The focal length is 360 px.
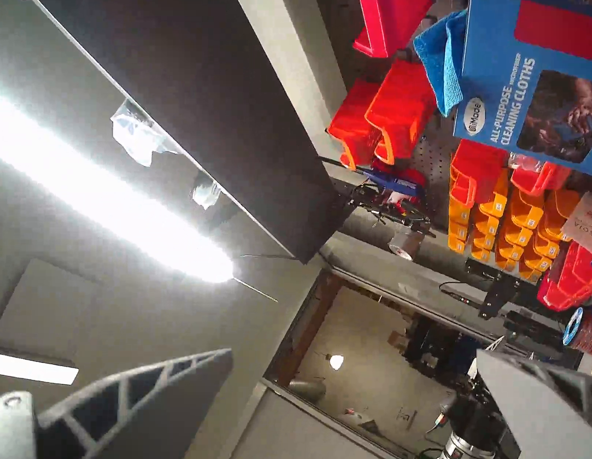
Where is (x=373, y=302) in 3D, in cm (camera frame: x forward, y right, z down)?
(597.2, 129.9, 124.2)

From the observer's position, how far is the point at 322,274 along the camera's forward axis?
300.7cm

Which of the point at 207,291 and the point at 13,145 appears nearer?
the point at 13,145

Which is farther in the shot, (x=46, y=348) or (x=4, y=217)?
(x=46, y=348)

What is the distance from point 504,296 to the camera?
886 mm

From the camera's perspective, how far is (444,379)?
170.19 inches

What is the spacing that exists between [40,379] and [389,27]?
85.95 inches

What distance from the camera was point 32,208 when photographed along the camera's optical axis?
1681 millimetres

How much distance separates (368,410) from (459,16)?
597.4 centimetres

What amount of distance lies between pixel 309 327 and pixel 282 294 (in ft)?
11.511

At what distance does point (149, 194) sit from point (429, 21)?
1689 millimetres

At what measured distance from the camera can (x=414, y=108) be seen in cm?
57.5

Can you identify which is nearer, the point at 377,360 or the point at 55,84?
the point at 55,84

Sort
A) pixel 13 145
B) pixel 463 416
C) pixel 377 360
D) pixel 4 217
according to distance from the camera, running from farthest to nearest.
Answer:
pixel 377 360 > pixel 4 217 > pixel 13 145 > pixel 463 416

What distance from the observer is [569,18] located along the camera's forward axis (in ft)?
0.749

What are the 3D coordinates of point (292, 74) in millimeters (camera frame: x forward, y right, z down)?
(1059, -18, -455)

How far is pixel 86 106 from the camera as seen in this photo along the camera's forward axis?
1.526 meters

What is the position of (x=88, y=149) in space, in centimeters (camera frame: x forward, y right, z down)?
(159.5, -90.8, -35.2)

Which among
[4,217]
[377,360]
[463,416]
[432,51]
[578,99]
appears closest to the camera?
[578,99]

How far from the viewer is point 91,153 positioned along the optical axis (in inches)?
63.28

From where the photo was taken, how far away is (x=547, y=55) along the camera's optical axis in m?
0.264

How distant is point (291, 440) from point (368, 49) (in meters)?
2.720

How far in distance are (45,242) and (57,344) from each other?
1.915ft
